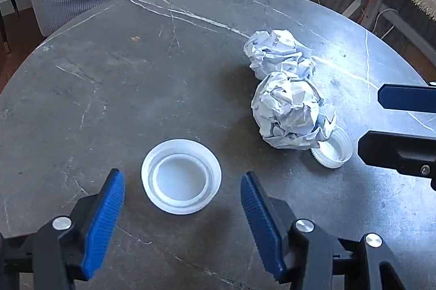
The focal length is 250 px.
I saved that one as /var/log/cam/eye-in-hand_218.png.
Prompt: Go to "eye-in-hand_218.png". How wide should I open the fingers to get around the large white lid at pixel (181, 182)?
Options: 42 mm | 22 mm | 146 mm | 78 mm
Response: 42 mm

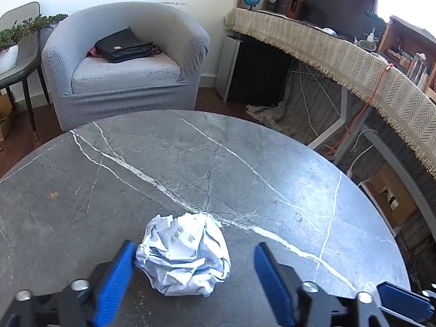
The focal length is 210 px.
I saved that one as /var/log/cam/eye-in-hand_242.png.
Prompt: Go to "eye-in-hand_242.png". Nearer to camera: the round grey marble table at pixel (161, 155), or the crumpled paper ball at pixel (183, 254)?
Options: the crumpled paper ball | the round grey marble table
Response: the crumpled paper ball

